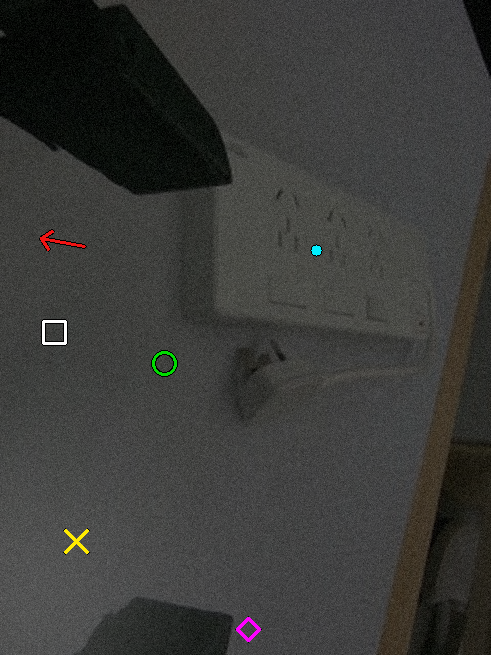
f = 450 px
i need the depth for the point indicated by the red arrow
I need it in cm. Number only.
17.1
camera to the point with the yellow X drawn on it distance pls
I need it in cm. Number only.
16.8
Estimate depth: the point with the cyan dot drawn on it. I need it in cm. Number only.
25.1
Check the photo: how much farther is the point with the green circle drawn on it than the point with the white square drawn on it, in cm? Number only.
3.3
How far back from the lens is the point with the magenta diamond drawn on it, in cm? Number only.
22.5
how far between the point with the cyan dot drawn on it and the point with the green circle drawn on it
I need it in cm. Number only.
10.7
